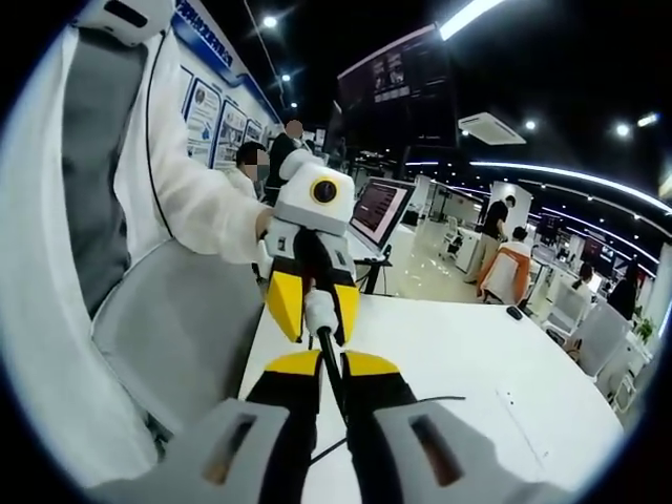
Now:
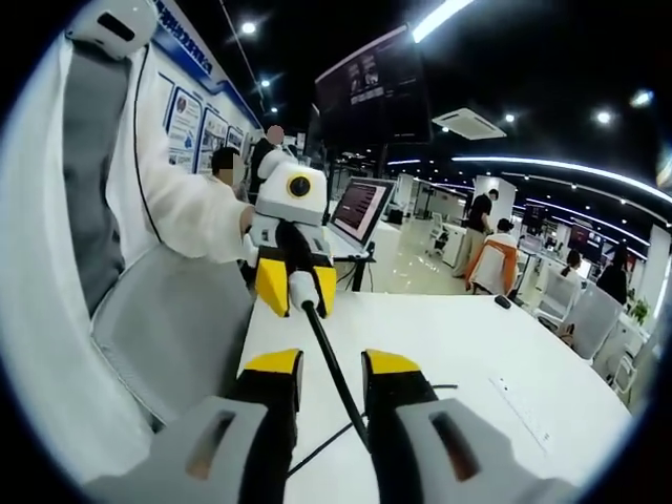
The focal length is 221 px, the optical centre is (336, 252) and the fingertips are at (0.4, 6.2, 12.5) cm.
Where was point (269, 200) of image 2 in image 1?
[290, 203]
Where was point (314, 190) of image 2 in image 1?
[340, 197]
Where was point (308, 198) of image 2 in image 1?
[333, 205]
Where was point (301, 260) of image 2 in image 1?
[321, 276]
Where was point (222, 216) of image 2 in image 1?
[237, 217]
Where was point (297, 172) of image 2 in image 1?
[323, 176]
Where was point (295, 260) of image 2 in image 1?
[313, 275]
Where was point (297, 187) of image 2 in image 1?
[322, 192]
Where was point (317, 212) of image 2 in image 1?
[342, 221]
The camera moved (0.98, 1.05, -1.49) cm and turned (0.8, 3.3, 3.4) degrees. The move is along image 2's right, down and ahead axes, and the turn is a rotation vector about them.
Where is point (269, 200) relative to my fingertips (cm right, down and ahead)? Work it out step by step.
Match in image 1: (290, 203)
Lens distortion: small
With the camera's turn undone = (290, 203) rotated by (-0.8, -3.3, -3.4) degrees = (274, 209)
Shift in y = 209 − 200 = 9 px, too small to triangulate
Depth by eye ≈ 22.8 cm
Right of the camera ≈ -7.3 cm
Down from the camera ≈ -5.7 cm
From the fingertips = (right, down, depth) − fingertips = (-7.3, -5.7, 22.8) − (0.4, 6.2, 12.5) = (-7.7, -11.9, 10.3) cm
Would the fingertips close on that exact spot? no
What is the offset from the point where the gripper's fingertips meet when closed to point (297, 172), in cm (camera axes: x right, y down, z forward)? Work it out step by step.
Match in image 1: (323, 176)
Lens distortion: small
With the camera's turn undone = (323, 176) rotated by (-0.8, -3.3, -3.4) degrees = (306, 180)
Shift in x = 306 − 297 = 9 px, too small to triangulate
Depth by eye ≈ 22.7 cm
Right of the camera ≈ -4.2 cm
Down from the camera ≈ -8.7 cm
From the fingertips = (right, down, depth) − fingertips = (-4.2, -8.7, 22.7) − (0.4, 6.2, 12.5) = (-4.6, -14.9, 10.2) cm
Would the fingertips close on that exact spot? no
